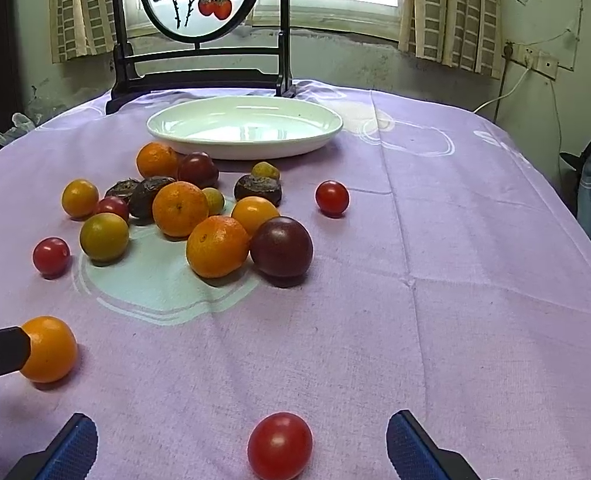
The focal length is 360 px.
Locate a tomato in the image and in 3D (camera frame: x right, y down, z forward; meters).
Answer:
[279,446], at (-0.004, 0.081, 0.125)

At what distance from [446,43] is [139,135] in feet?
2.934

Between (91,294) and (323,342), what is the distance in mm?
158

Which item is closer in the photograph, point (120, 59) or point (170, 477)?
point (170, 477)

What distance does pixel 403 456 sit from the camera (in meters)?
0.091

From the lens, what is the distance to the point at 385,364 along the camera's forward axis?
0.188 m

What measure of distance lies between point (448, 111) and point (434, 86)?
0.564m

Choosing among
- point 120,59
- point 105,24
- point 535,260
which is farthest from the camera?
point 105,24

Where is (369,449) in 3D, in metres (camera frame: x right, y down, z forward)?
(0.038, 0.095, 0.146)

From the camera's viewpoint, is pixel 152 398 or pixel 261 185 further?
pixel 261 185

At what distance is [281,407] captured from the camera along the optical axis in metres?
0.163

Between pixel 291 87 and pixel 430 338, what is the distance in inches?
23.82

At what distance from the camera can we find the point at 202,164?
12.87 inches

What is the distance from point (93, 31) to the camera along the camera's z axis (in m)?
1.057

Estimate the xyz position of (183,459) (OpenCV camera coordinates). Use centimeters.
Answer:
(-4.8, 9.7, 13.3)

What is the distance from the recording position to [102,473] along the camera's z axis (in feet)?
0.392

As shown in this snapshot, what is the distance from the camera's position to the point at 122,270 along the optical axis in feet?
0.788

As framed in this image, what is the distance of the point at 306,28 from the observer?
110.9cm
